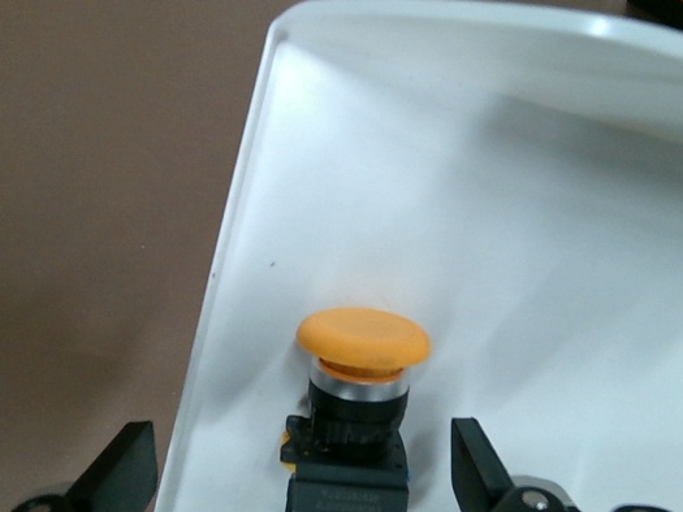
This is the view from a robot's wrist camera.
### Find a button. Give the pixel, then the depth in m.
(354,402), 0.142 m

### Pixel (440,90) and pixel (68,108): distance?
0.313 m

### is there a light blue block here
No

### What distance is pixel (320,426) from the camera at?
0.145 m

